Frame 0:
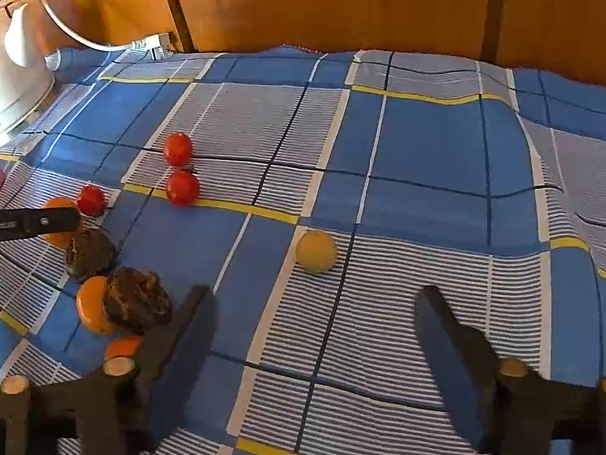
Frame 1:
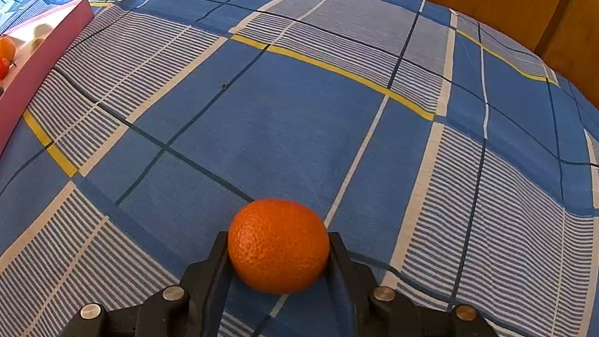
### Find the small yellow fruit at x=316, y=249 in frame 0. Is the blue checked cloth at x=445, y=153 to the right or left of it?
right

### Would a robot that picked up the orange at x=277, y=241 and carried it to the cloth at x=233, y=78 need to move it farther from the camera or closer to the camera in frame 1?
farther

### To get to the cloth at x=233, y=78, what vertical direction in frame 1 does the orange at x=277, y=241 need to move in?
up

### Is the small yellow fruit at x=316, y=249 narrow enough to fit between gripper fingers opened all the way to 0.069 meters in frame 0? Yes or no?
yes

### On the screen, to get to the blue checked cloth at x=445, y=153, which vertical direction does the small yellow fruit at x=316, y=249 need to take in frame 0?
up

